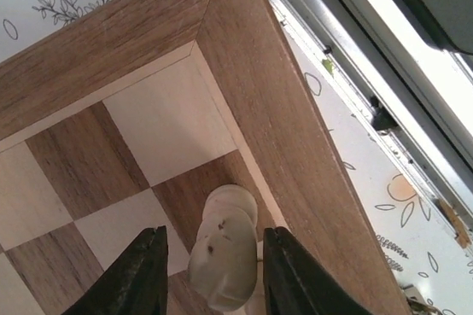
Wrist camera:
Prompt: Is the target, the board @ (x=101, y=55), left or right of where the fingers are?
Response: left

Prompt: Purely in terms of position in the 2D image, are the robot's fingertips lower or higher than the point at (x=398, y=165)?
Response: lower

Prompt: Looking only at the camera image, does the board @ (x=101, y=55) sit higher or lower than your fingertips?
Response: higher

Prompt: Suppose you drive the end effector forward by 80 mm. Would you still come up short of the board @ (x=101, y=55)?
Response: no

